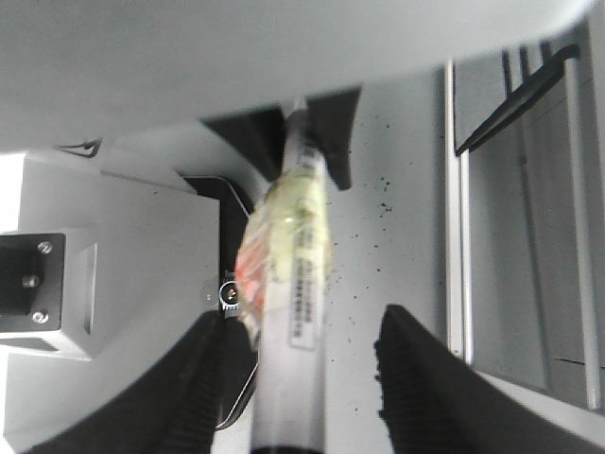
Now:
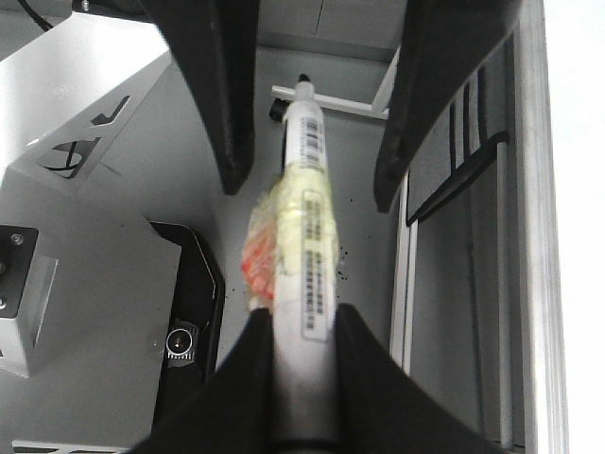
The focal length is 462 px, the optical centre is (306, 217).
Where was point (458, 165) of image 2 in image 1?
[514, 88]
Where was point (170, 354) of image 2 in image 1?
[225, 306]
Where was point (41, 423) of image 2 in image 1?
[111, 399]
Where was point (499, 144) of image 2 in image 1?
[567, 60]
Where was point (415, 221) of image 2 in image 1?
[465, 151]
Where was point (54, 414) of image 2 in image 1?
[123, 388]
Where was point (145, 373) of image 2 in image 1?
hidden
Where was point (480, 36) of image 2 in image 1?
moved
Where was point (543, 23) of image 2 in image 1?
out of view
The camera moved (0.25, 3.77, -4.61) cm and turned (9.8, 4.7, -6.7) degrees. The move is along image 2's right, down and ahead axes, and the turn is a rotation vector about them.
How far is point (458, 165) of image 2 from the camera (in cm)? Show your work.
Same point in image 1: (514, 88)
Lens distortion: small
Corrected for the turn = (514, 88) rotated by (-9.8, -4.7, 6.7) degrees = (473, 194)
Disparity in y = 194 - 165 = 29 px
Pixels from centre = 194 - 217 = -23 px
Depth = (focal length × move down - pixels from centre × move ahead) / disparity = (462 × 3.77 - (-23) × (-4.61)) / 29 = (1741.74 - 106.03) / 29 = 1635.71 / 29 = 56.4 cm
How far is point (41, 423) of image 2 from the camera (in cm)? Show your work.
Same point in image 1: (111, 399)
Lens distortion: small
Corrected for the turn = (111, 399) rotated by (-9.8, -4.7, 6.7) degrees = (17, 478)
Disparity in y = 478 - 423 = 55 px
Pixels from centre = 478 - 217 = 261 px
Depth = (focal length × move down - pixels from centre × move ahead) / disparity = (462 × 3.77 - 261 × (-4.61)) / 55 = (1741.74 - (-1203.21)) / 55 = 2944.95 / 55 = 53.5 cm
